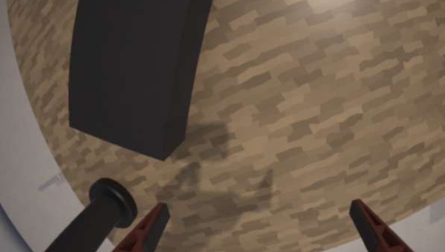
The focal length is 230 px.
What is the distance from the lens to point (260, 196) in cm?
27.7

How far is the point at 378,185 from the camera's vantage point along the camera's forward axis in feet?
0.785

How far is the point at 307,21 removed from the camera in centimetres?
20.4

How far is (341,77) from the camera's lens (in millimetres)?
213

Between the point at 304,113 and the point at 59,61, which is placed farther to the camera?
the point at 59,61

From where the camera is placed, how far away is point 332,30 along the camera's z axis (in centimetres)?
20.0

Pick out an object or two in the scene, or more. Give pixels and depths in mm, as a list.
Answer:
- box (139,45): 185 mm

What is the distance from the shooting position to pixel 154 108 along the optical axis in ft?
0.658

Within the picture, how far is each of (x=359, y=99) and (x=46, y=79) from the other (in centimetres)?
46.0

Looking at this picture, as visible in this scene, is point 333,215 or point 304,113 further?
point 333,215

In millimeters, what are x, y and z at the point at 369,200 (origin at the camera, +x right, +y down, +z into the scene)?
(196, 102, 248)

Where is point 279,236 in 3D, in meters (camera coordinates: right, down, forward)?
(0.079, 0.161, 0.293)

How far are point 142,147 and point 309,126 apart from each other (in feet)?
0.584

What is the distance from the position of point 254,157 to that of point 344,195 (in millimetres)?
130

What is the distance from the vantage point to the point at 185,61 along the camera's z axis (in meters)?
0.203

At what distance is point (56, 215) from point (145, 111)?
2.553 m

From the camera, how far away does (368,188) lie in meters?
0.244
